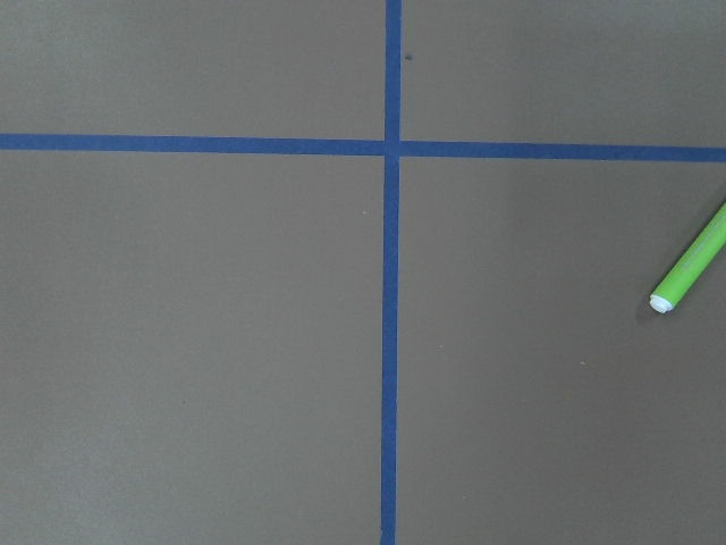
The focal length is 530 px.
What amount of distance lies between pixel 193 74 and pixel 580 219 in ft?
0.898

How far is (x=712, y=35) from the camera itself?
355 mm

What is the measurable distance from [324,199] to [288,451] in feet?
0.560

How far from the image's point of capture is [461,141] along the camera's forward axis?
0.351 m

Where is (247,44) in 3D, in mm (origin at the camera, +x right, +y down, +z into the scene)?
(-75, -150, 343)

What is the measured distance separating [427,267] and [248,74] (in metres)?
0.172

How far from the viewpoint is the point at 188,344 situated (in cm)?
34.9

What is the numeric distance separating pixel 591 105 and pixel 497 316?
155 millimetres

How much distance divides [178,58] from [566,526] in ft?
1.343

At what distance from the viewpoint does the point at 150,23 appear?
0.340m

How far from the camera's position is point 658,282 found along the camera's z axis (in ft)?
1.181

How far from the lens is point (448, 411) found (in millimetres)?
358

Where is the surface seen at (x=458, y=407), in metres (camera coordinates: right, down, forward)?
(0.065, 0.090, 0.358)

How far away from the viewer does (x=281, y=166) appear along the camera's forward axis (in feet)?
1.138

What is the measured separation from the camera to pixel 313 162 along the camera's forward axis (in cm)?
34.8

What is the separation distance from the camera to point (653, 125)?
0.355m

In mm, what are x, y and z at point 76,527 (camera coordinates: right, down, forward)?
(-192, 169, 351)

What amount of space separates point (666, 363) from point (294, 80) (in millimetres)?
317
